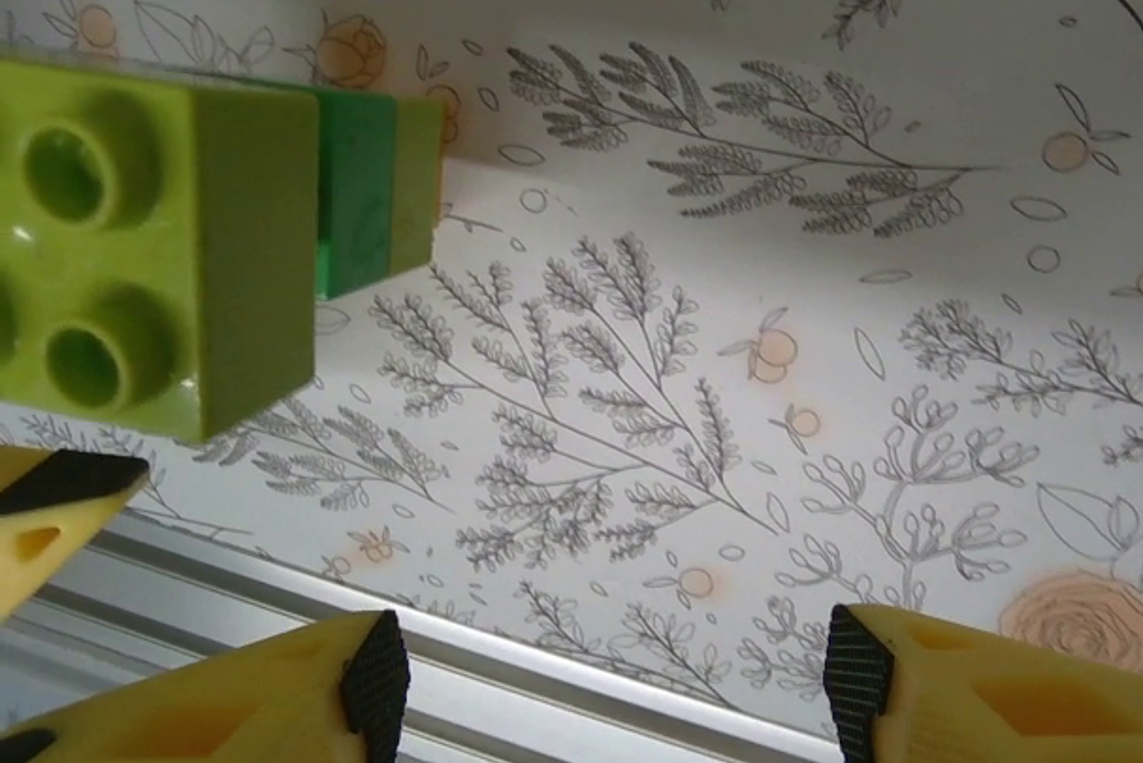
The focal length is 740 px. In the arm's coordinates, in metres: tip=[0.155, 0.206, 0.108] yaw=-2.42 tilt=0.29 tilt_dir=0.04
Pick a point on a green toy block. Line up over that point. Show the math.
Green toy block: at (151, 232)
Going straight down, the gripper lands at: (698, 403)
Error right in the image: about -0.058 m
Error up in the image: about 0.051 m
Image right, in the arm's axes = (cos(yaw), sin(yaw)) = (cos(-2.42), sin(-2.42)) = (-0.751, -0.661)
Image up, in the arm's axes = (-sin(yaw), cos(yaw)) = (0.661, -0.751)
Move = error right * image right + error up * image up = -0.058 * (-0.751, -0.661) + 0.051 * (0.661, -0.751) = (0.077, 0.000) m
New position = tip + move = (0.155, 0.206) + (0.077, 0.000) = (0.232, 0.206) m
Distance to move = sqrt(0.077^2 + 0.000^2) = 0.077 m
Lined up before moving (within 0.02 m)? 0.077 >= 0.02, so no
